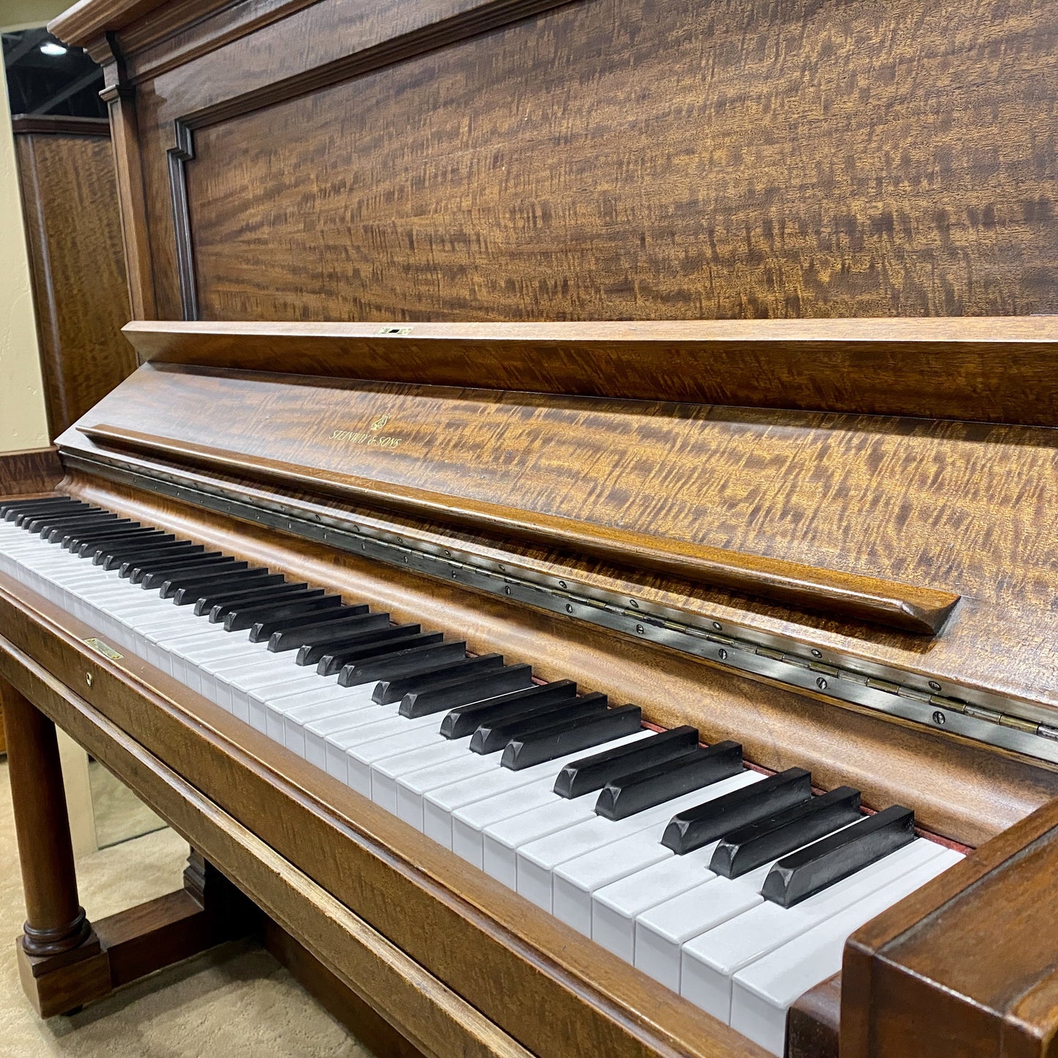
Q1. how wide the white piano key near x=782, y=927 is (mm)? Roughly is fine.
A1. 19

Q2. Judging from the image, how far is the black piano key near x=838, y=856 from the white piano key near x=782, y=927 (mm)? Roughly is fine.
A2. 56

